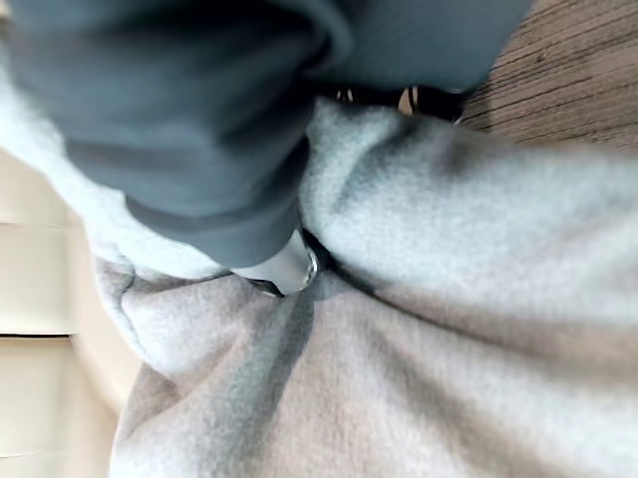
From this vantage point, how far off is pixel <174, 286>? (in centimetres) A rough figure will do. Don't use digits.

Ten centimetres

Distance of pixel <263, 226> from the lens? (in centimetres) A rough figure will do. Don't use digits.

Seven centimetres

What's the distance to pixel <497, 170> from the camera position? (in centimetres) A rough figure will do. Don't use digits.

Seven centimetres

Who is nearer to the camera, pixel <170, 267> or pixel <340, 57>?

Pixel <340, 57>

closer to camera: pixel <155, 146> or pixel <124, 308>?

Pixel <155, 146>

